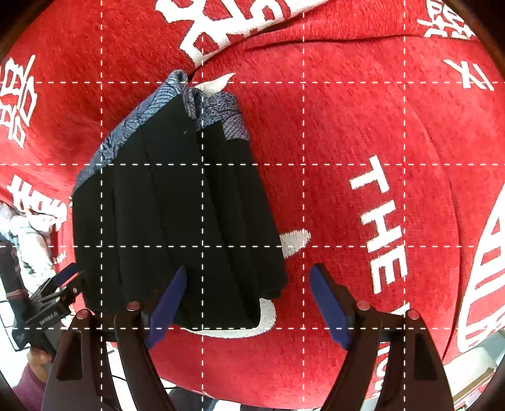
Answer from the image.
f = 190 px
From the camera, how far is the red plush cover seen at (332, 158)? approximately 34.5 centimetres
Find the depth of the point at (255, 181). approximately 32.6 centimetres
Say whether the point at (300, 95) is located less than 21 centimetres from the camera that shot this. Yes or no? no
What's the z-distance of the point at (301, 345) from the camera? approximately 35.2 centimetres
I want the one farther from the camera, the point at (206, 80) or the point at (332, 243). the point at (206, 80)
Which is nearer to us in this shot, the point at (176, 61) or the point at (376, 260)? the point at (376, 260)
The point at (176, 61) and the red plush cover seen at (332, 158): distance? approximately 44.9 centimetres
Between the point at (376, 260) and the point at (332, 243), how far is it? approximately 10.1 centimetres
